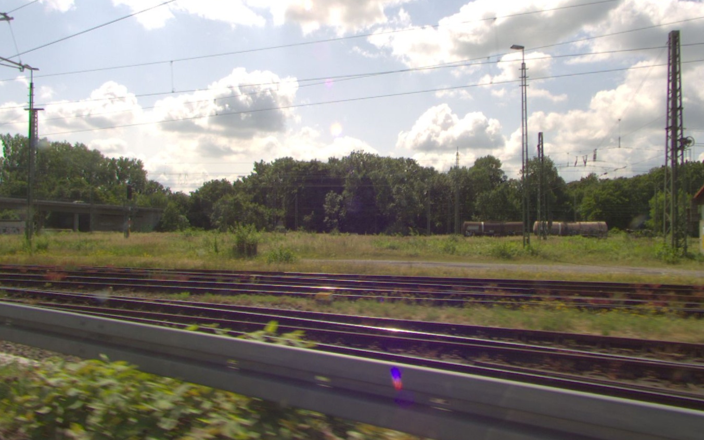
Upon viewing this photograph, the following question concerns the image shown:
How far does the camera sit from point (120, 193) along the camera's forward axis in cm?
4842

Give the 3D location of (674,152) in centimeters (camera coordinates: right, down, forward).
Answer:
(1762, -353, 2771)

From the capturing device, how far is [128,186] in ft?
158

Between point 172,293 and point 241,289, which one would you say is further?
point 241,289

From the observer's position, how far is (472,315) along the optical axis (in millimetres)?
10496

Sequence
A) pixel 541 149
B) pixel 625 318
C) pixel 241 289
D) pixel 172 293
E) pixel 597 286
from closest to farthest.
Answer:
pixel 625 318 < pixel 172 293 < pixel 241 289 < pixel 597 286 < pixel 541 149

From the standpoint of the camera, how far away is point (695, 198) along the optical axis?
2773 centimetres

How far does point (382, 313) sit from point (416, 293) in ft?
11.1

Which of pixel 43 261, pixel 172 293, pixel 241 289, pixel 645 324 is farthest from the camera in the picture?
pixel 43 261

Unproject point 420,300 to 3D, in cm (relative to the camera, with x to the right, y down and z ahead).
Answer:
(163, 186, 1224)

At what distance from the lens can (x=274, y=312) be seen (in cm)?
1026

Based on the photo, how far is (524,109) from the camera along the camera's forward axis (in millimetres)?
31446

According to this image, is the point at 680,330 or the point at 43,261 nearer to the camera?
the point at 680,330

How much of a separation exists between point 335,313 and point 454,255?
2134 centimetres

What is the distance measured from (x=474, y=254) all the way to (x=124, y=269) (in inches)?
777

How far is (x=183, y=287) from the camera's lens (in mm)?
14402

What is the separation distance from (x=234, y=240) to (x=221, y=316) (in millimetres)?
16577

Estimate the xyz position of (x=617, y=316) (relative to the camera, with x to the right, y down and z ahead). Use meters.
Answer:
(5.05, 1.76, 9.64)

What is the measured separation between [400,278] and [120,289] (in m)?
9.32

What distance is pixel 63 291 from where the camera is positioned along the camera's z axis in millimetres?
12878

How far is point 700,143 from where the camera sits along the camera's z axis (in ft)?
90.7

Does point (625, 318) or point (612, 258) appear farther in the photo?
point (612, 258)

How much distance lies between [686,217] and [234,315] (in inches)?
1067
